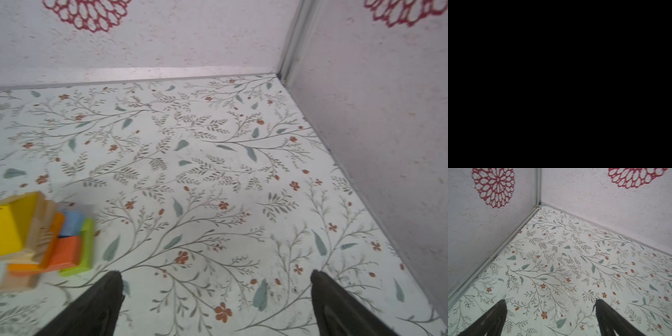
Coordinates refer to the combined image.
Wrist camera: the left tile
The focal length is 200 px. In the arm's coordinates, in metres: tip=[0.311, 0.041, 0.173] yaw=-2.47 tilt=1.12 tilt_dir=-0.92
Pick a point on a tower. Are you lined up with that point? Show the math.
Tower: at (37, 240)
Where the gripper would land, going straight down: (209, 311)
Error right in the image: about -0.173 m
Error up in the image: about 0.053 m
Image right, in the arm's axes = (cos(yaw), sin(yaw)) = (cos(-2.47), sin(-2.47)) = (-0.783, -0.622)
Image up, in the arm's axes = (-sin(yaw), cos(yaw)) = (0.622, -0.783)
Move = error right * image right + error up * image up = -0.173 * (-0.783, -0.622) + 0.053 * (0.622, -0.783) = (0.168, 0.066) m
Target = tip + move = (0.311, 0.041) + (0.168, 0.066) = (0.479, 0.107) m
Length of the move = sqrt(0.168^2 + 0.066^2) = 0.180 m
Lined up (within 0.02 m)? 0.180 >= 0.02, so no
